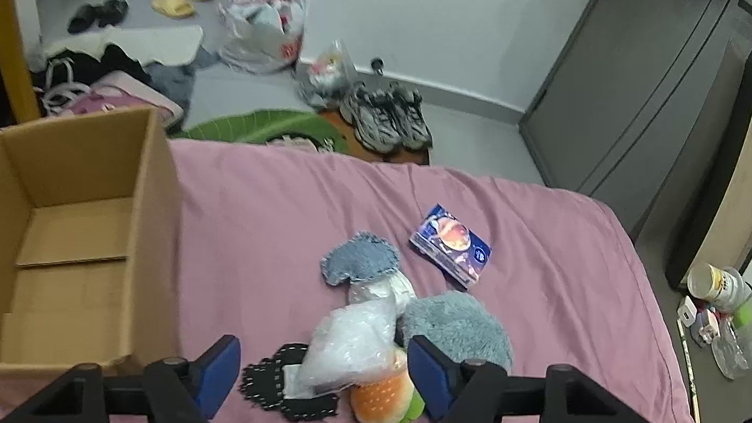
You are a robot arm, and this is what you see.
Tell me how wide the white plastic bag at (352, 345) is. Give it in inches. Approximately 2.2 inches.
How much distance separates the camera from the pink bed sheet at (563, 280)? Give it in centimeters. Approximately 33.7 centimeters.
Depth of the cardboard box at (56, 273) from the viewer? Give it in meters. Approximately 0.259 meters.
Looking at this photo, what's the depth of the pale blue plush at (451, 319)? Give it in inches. Approximately 9.3 inches.
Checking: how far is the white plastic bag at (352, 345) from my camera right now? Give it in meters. Approximately 0.225 meters.
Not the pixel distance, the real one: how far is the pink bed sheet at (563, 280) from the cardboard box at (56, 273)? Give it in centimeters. Approximately 44.9 centimeters.
